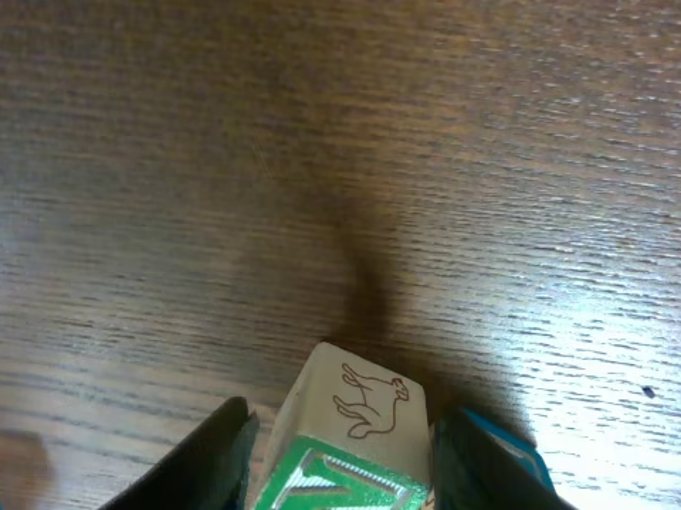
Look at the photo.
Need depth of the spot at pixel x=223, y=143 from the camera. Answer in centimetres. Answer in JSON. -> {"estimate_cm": 9.7}
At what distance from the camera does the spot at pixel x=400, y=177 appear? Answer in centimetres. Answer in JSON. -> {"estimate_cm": 9.6}
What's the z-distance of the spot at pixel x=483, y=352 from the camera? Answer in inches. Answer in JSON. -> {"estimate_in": 4.4}
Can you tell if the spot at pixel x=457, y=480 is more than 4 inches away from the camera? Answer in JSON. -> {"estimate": false}
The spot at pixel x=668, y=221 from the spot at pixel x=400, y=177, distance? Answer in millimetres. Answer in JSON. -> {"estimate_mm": 57}
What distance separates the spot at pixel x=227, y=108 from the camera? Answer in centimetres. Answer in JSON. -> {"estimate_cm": 9.4}
